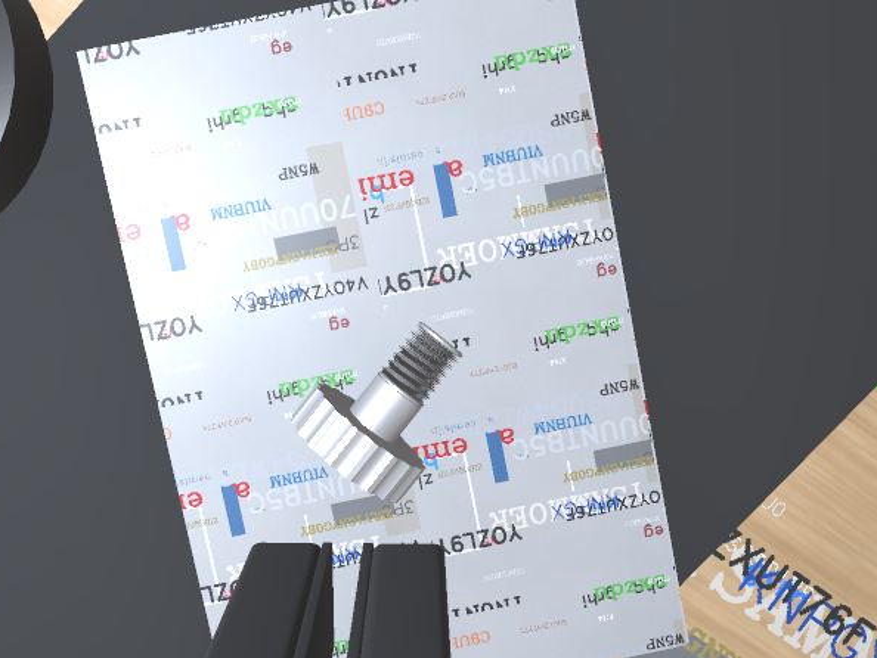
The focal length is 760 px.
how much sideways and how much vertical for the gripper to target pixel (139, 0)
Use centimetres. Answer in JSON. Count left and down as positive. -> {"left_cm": 7.7, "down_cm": -11.1}
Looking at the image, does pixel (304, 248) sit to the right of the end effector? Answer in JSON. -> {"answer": false}
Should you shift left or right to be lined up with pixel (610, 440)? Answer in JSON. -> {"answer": "right"}
